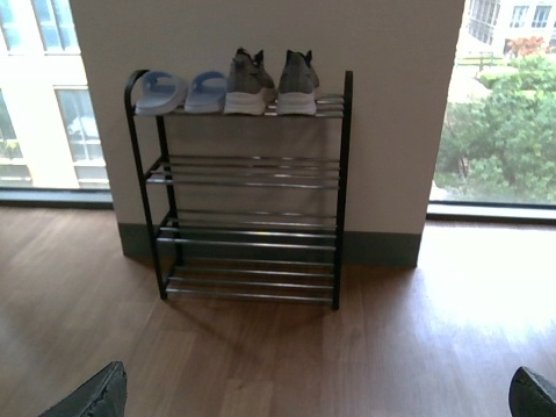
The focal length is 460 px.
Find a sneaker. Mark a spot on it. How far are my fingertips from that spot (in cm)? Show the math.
Where the fingertips would meet: pixel (316, 378), depth ≈ 10.0 cm
Sneaker: pixel (251, 88), depth ≈ 105.5 cm
Ahead = object depth − fingertip depth = 105.5 − 10.0 = 95.5 cm
Right of the fingertips ≈ -7.5 cm
Down from the fingertips ≈ -44.8 cm
Total distance = √(ahead² + right² + down²) = √(95.5² + (-7.5)² + (-44.8)²) = 105.8 cm
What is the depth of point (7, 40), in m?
1.636
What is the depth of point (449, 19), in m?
1.060
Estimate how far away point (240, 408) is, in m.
0.973
